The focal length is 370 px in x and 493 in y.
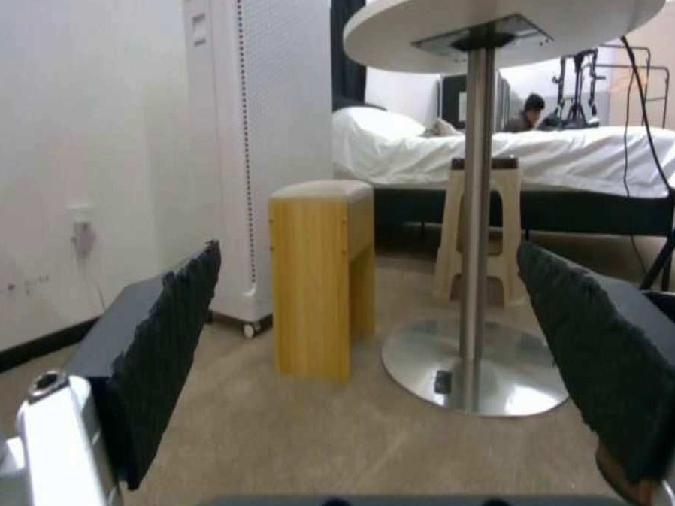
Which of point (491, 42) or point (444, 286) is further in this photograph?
point (444, 286)

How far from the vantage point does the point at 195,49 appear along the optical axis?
1.243 meters

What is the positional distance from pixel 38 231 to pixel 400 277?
5.100 feet

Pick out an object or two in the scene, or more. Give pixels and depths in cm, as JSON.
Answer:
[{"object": "wooden stool", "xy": [322, 275], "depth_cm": 104.9}]

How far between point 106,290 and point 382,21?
1.320m

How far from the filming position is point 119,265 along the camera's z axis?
150.5cm

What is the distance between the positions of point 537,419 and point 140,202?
1.561 m

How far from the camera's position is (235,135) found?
1219 mm

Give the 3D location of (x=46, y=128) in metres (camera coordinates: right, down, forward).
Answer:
(-0.992, -0.319, 1.243)

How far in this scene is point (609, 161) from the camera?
1.581 m

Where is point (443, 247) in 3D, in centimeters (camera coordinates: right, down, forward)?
(49.5, -1.9, 169.7)

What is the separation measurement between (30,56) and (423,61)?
49.66 inches

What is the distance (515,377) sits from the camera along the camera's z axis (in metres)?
1.068

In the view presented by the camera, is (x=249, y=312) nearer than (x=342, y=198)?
No

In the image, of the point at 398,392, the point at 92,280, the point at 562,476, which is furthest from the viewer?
the point at 92,280

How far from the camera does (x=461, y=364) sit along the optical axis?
1.129 metres

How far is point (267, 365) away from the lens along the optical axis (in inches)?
46.84

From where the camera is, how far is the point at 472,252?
42.43 inches
